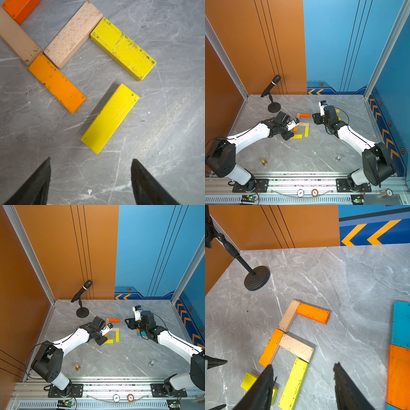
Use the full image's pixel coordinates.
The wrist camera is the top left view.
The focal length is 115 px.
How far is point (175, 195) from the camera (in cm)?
15.6
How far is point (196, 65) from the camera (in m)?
0.15
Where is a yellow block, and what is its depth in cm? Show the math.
Pixel: (110, 118)
Endpoints: (88, 146), (130, 90)
Size in pixels = sqrt((130 - 88)**2 + (146 - 90)**2) = 70 px
Actual size ~ 8.9 cm
Distance = focal length * actual size / size in pixels = 115 * 8.9 / 70 = 14.6 cm
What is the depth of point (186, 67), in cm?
15.5
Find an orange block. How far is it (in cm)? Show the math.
Pixel: (57, 85)
Endpoints: (34, 60), (79, 106)
Size in pixels = sqrt((79 - 34)**2 + (106 - 60)**2) = 64 px
Actual size ~ 8.7 cm
Distance = focal length * actual size / size in pixels = 115 * 8.7 / 64 = 15.6 cm
